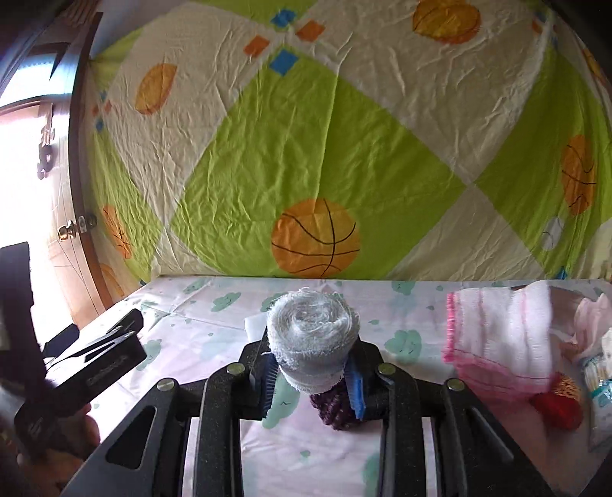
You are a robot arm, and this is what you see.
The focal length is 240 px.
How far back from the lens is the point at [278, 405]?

7.6 in

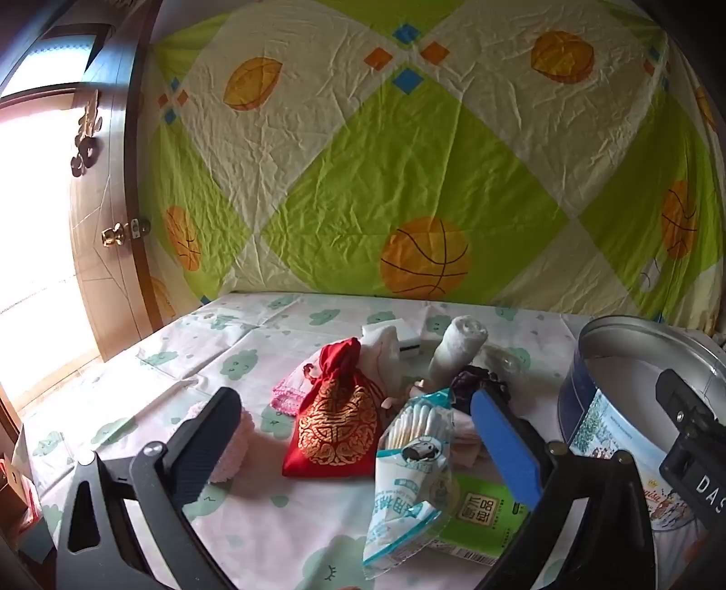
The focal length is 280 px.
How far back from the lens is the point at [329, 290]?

20.7 in

